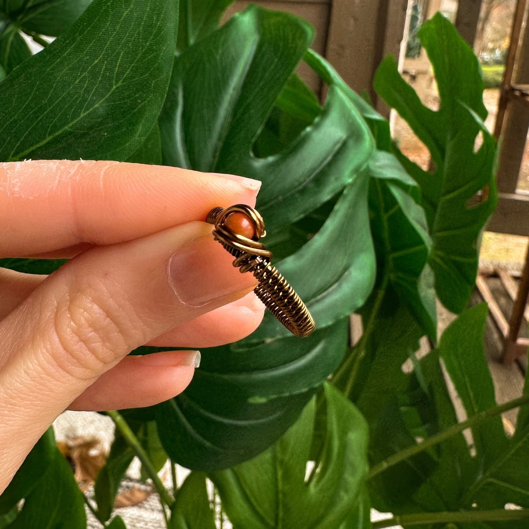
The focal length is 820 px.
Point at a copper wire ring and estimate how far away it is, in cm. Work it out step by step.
Pixel: (261, 269)
Edges: (219, 207), (306, 335)
Size in the image = √((306 − 219)² + (335 − 207)²) = 155 px
Actual size ≈ 2.6 cm
Distance = focal length × actual size ÷ size in the image = 820 × 2.6 ÷ 155 = 13.8 cm
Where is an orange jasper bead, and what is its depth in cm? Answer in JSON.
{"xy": [240, 224], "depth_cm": 13.1}
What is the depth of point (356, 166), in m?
0.194
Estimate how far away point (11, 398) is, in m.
0.134
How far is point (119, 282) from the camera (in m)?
0.138
